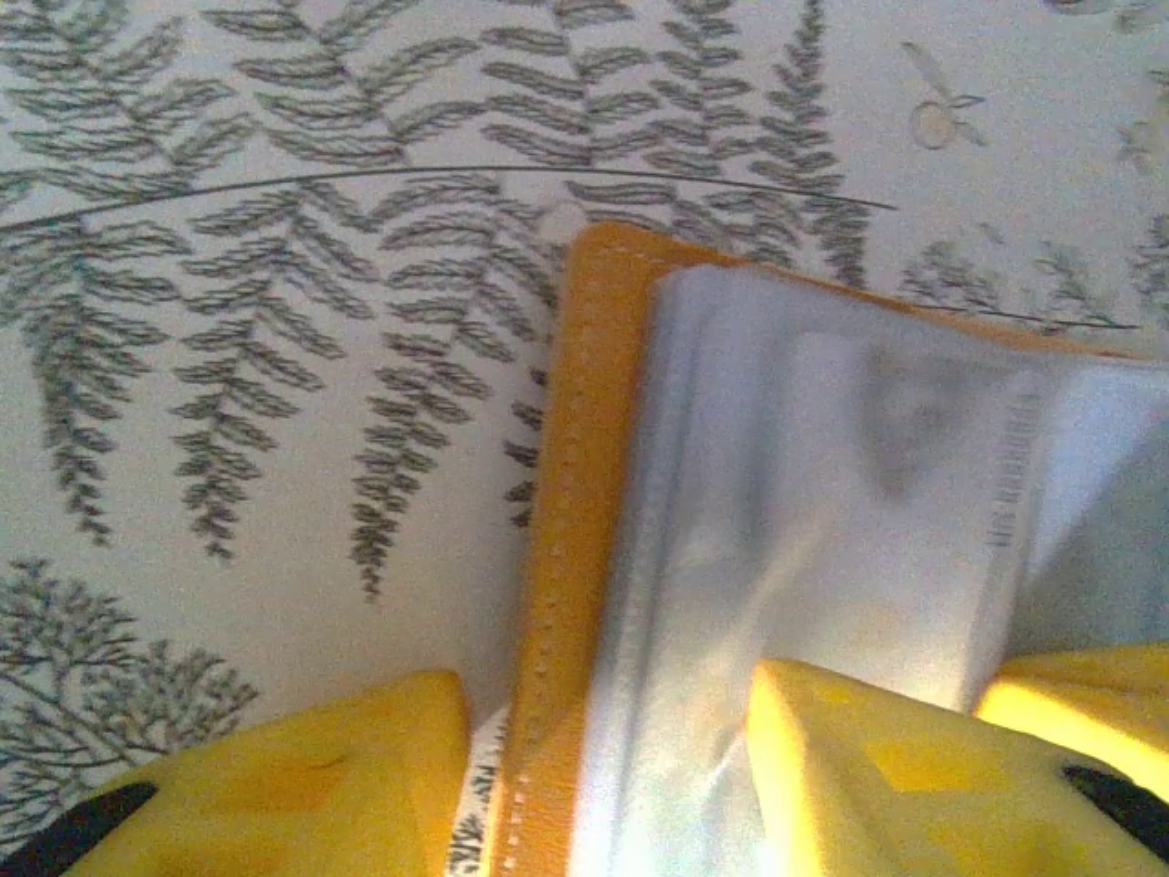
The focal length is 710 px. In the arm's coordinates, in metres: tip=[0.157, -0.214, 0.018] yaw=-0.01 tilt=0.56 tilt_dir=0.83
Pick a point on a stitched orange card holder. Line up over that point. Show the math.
Stitched orange card holder: pixel (548, 549)
Where the gripper would land: (604, 700)
Error right in the image ≈ -0.006 m
Error up in the image ≈ 0.020 m
Image right, in the arm's axes = (cos(yaw), sin(yaw)) = (cos(-0.01), sin(-0.01)) = (1.000, -0.010)
Image up, in the arm's axes = (-sin(yaw), cos(yaw)) = (0.010, 1.000)
Move = error right × image right + error up × image up = -0.006 × (1.000, -0.010) + 0.020 × (0.010, 1.000) = (-0.006, 0.020) m
Target = tip + move = (0.157, -0.214) + (-0.006, 0.020) = (0.151, -0.194) m
Distance to move = √((-0.006)² + 0.020²) = 0.021 m
Lined up before the move (within 0.02 m)? 0.021 ≥ 0.02, so no
